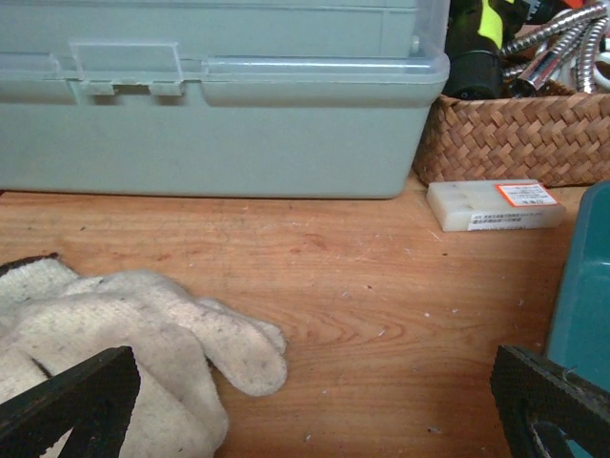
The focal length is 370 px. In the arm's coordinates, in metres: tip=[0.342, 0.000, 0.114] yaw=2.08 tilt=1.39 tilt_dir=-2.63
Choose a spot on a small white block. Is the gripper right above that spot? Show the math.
Small white block: at (491, 205)
Where the gripper would land: below the image
Offset right in the image ≈ 0.140 m
Offset up in the image ≈ 0.195 m
Image right, in the arm's axes = (cos(yaw), sin(yaw)) = (cos(2.08), sin(2.08)) = (-0.487, 0.873)
Image up, in the arm's axes = (-sin(yaw), cos(yaw)) = (-0.873, -0.487)
Move = offset right × image right + offset up × image up = 0.140 × (-0.487, 0.873) + 0.195 × (-0.873, -0.487) = (-0.238, 0.027) m
Goal = tip + move = (0.342, 0.000) + (-0.238, 0.027) = (0.104, 0.027) m
Distance to move = √((-0.238)² + 0.027²) = 0.240 m
Lined up (within 0.02 m)? 0.240 ≥ 0.02, so no
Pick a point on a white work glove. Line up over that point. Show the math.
White work glove: at (124, 334)
Where the gripper would land: below the image
Offset right in the image ≈ -0.090 m
Offset up in the image ≈ 0.054 m
Image right, in the arm's axes = (cos(yaw), sin(yaw)) = (cos(2.08), sin(2.08)) = (-0.487, 0.873)
Image up, in the arm's axes = (-sin(yaw), cos(yaw)) = (-0.873, -0.487)
Move = offset right × image right + offset up × image up = -0.090 × (-0.487, 0.873) + 0.054 × (-0.873, -0.487) = (-0.003, -0.105) m
Goal = tip + move = (0.342, 0.000) + (-0.003, -0.105) = (0.339, -0.105) m
Distance to move = √((-0.003)² + (-0.105)²) = 0.105 m
Lined up before moving (within 0.02 m)? 0.105 ≥ 0.02, so no
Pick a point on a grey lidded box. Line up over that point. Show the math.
Grey lidded box: at (219, 114)
Where the gripper would land: below the image
Offset right in the image ≈ -0.069 m
Offset up in the image ≈ 0.208 m
Image right, in the arm's axes = (cos(yaw), sin(yaw)) = (cos(2.08), sin(2.08)) = (-0.487, 0.873)
Image up, in the arm's axes = (-sin(yaw), cos(yaw)) = (-0.873, -0.487)
Move = offset right × image right + offset up × image up = -0.069 × (-0.487, 0.873) + 0.208 × (-0.873, -0.487) = (-0.148, -0.162) m
Goal = tip + move = (0.342, 0.000) + (-0.148, -0.162) = (0.194, -0.162) m
Distance to move = √((-0.148)² + (-0.162)²) = 0.219 m
Lined up before moving (within 0.02 m)? 0.219 ≥ 0.02, so no
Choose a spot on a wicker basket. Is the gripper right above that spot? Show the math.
Wicker basket: at (505, 134)
Where the gripper would land: below the image
Offset right in the image ≈ 0.154 m
Offset up in the image ≈ 0.232 m
Image right, in the arm's axes = (cos(yaw), sin(yaw)) = (cos(2.08), sin(2.08)) = (-0.487, 0.873)
Image up, in the arm's axes = (-sin(yaw), cos(yaw)) = (-0.873, -0.487)
Move = offset right × image right + offset up × image up = 0.154 × (-0.487, 0.873) + 0.232 × (-0.873, -0.487) = (-0.278, 0.021) m
Goal = tip + move = (0.342, 0.000) + (-0.278, 0.021) = (0.064, 0.021) m
Distance to move = √((-0.278)² + 0.021²) = 0.279 m
Lined up (within 0.02 m)? 0.279 ≥ 0.02, so no
